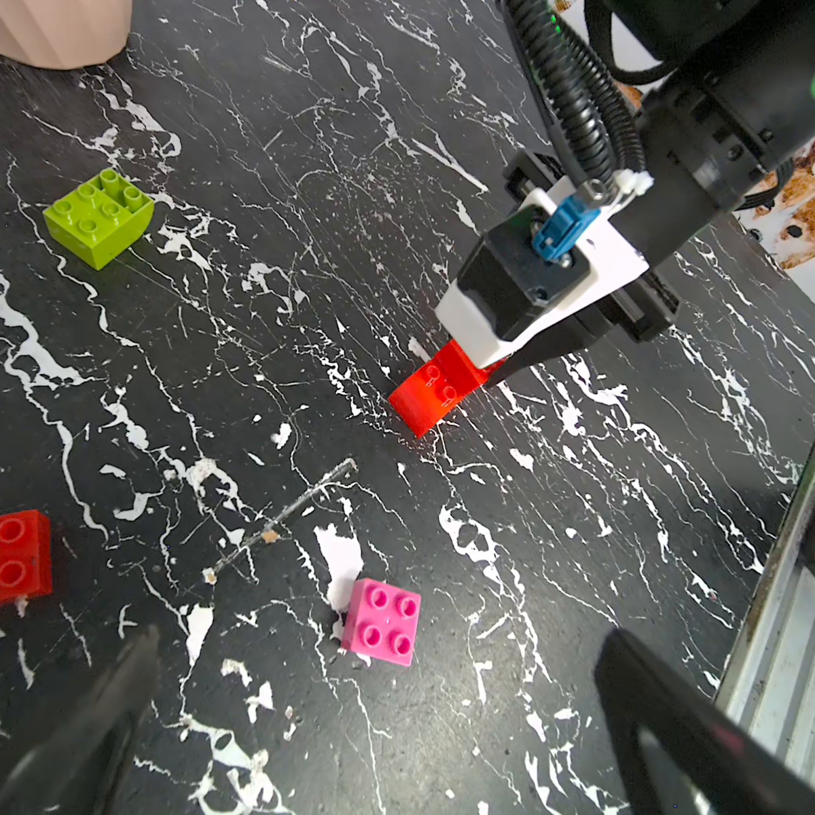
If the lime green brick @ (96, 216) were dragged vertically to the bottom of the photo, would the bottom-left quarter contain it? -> Yes.
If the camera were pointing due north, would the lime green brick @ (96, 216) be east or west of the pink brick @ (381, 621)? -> West.
